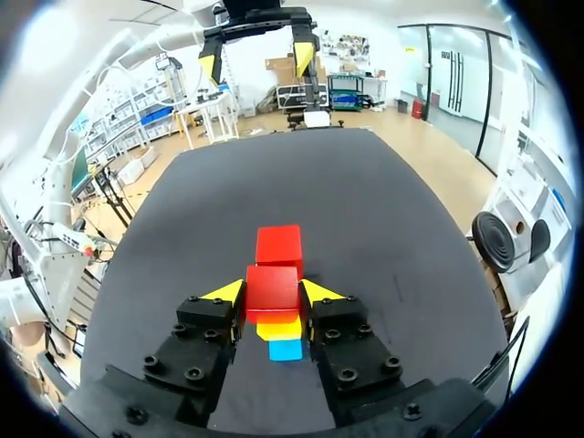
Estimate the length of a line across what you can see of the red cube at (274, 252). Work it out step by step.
Physical size: about 3.0 cm
Endpoints: (256, 252), (301, 252)
Apparent size = 301 - 256 = 45 px
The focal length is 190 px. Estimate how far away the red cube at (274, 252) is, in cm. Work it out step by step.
Distance = focal length * physical size / apparent size = 190 * 3.0 / 45 = 12.7 cm
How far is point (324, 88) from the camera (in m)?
3.055
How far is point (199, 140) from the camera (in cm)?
300.3
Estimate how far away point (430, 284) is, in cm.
18.6
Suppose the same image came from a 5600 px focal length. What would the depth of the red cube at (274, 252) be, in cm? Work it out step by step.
Distance = focal length * physical size / apparent size = 5600 * 3.0 / 45 = 373.3 cm
